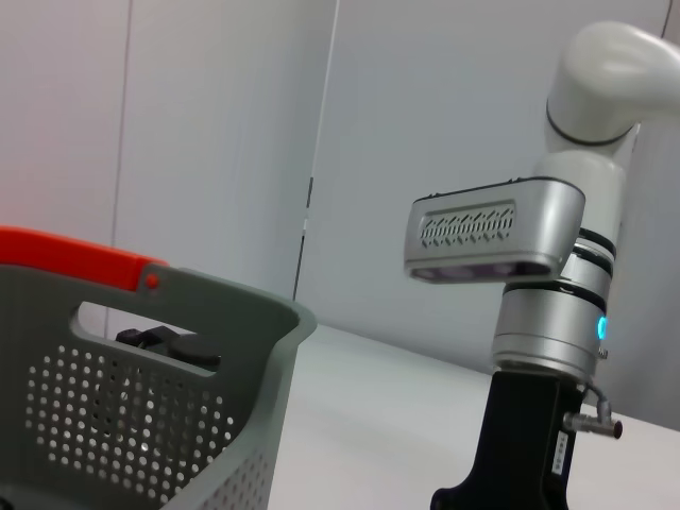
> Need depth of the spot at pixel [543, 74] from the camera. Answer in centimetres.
76.2 cm
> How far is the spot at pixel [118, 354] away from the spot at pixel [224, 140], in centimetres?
31.5 cm
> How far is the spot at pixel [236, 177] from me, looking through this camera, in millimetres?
713 mm
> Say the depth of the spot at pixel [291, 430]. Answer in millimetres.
609 mm
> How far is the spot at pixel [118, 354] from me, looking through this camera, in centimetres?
42.4 cm
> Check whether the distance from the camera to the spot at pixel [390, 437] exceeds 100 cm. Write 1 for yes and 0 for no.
0
